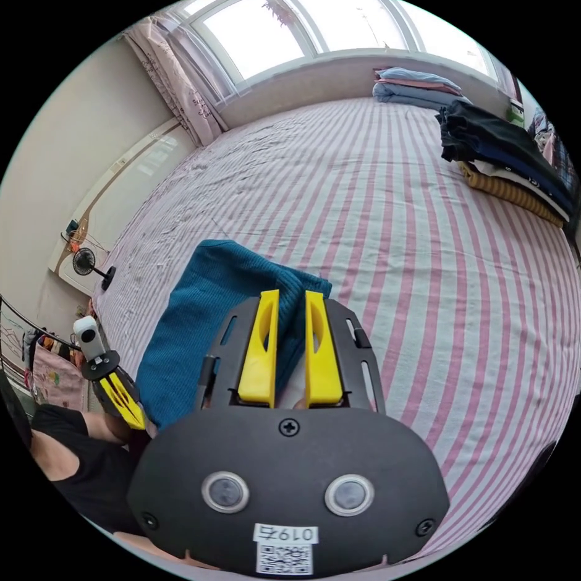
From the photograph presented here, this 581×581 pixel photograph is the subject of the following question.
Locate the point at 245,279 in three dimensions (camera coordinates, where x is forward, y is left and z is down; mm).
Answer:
(326, 86, -22)

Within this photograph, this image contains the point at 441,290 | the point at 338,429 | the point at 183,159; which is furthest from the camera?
the point at 183,159

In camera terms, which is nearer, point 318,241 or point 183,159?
point 318,241

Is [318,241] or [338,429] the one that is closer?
[338,429]

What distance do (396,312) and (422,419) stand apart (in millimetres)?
158

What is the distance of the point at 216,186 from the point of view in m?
0.75

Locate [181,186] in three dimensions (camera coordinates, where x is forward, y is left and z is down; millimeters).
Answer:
(1107, 889, -846)

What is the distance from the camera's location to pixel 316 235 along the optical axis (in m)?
0.35

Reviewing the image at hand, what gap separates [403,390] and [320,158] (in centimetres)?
67.6

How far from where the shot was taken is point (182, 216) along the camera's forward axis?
76.5 centimetres

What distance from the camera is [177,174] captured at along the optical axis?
142.8cm

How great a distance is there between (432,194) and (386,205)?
0.13 m

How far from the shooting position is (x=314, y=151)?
0.54 metres

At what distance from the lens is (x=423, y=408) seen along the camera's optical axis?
15.2 centimetres

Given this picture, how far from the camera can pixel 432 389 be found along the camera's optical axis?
0.16 metres

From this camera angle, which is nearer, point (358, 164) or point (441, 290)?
point (441, 290)

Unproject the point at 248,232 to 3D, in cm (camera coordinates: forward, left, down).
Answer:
(44.4, 11.4, -15.7)

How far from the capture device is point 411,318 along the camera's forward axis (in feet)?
0.70

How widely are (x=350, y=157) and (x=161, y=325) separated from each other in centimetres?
72.7

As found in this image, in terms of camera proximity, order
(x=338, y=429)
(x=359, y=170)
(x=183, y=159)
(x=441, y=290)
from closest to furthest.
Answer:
(x=338, y=429), (x=441, y=290), (x=359, y=170), (x=183, y=159)

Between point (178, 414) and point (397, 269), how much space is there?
1.512 feet

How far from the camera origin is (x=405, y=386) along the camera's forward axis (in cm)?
17.7

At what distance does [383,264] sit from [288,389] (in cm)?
25.2
